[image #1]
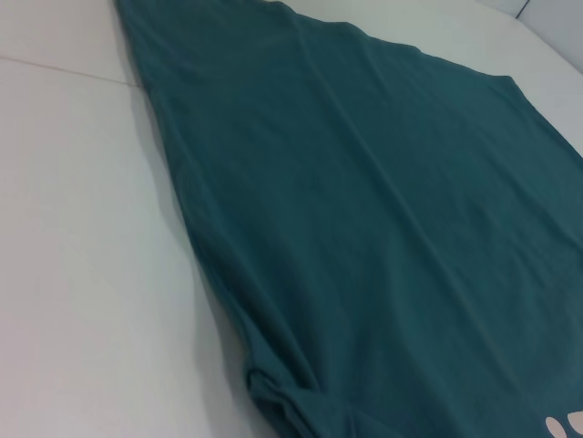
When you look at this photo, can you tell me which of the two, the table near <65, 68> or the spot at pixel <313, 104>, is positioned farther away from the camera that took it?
The spot at pixel <313, 104>.
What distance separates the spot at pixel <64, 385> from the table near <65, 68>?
Approximately 21.7 cm.
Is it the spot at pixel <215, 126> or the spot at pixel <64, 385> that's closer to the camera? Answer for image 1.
The spot at pixel <64, 385>.
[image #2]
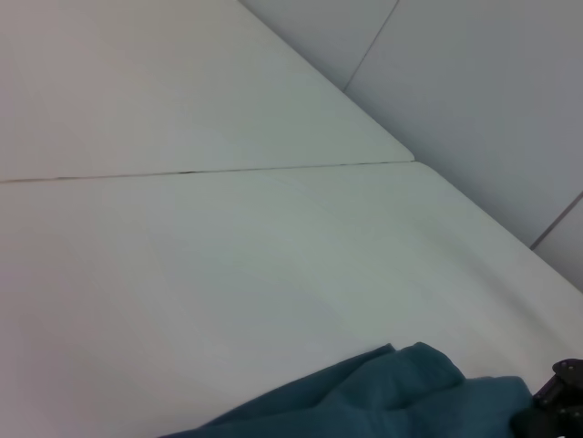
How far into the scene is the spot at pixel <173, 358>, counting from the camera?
Approximately 30.7 cm.
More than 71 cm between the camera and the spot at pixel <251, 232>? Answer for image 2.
No.
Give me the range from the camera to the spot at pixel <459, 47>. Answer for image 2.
Approximately 82.2 cm.
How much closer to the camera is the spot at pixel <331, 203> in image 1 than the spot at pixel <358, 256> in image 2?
15.6 cm.
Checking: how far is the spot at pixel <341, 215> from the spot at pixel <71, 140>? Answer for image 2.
Approximately 26.1 cm.
